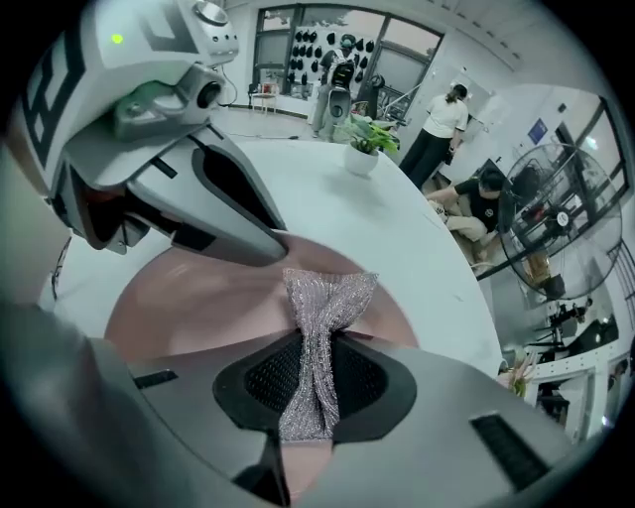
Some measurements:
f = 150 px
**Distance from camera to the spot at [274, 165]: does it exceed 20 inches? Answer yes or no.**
No.

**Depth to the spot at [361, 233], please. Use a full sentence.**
The spot at [361, 233] has a depth from the camera of 7.1 inches.

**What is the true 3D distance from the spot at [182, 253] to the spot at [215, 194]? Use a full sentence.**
The direct distance between the spot at [182, 253] and the spot at [215, 194] works out to 2.5 inches.

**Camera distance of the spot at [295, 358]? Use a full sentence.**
The spot at [295, 358] sits 3.3 inches from the camera.

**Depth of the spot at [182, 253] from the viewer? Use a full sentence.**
The distance from the camera to the spot at [182, 253] is 3.6 inches.

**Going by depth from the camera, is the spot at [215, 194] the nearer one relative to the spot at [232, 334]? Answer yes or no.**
Yes.

